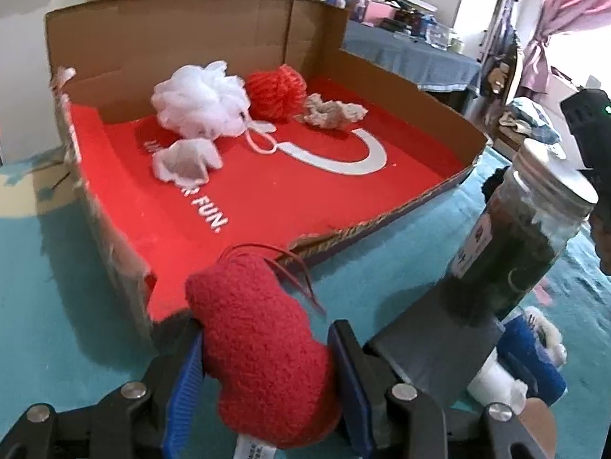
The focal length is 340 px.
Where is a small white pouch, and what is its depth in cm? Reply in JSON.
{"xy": [186, 160], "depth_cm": 25.3}
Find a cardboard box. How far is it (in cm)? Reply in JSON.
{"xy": [115, 247], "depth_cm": 12.8}
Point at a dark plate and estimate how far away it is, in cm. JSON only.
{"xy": [432, 351], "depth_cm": 11.2}
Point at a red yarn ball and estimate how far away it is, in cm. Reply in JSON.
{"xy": [276, 91], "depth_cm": 33.3}
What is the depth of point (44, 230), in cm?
20.9
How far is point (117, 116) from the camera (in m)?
0.311
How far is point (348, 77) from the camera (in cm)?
40.1
